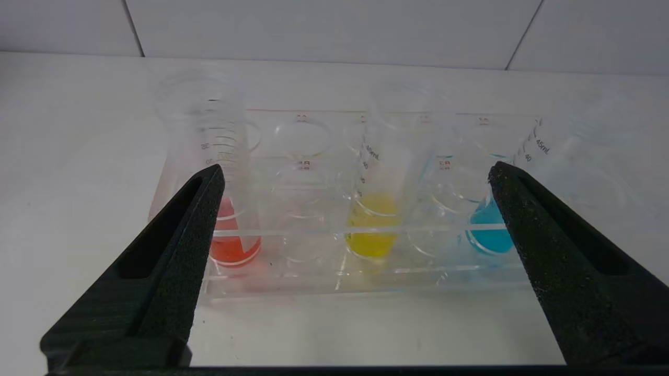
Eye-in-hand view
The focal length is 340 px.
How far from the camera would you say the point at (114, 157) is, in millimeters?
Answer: 258 mm.
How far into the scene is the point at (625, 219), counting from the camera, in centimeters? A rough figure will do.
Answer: 27 cm.
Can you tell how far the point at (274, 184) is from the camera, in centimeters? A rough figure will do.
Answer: 26 cm.
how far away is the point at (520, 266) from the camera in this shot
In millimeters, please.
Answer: 230 mm.
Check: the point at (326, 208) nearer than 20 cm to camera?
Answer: No.
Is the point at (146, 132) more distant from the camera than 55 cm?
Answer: No.
